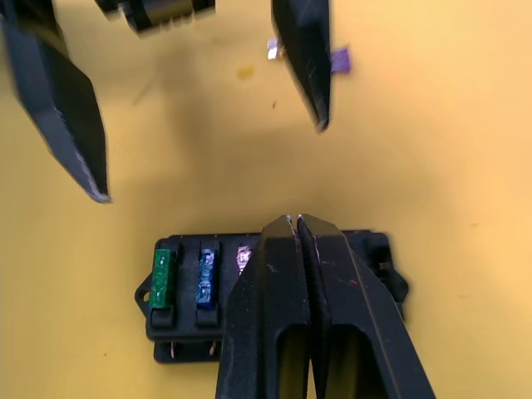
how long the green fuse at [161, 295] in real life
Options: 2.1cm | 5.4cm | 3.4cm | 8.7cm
2.1cm

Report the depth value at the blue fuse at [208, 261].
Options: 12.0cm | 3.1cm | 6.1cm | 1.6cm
12.0cm

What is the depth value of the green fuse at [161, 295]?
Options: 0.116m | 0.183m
0.116m

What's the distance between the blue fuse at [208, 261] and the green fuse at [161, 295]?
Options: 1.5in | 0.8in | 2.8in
0.8in

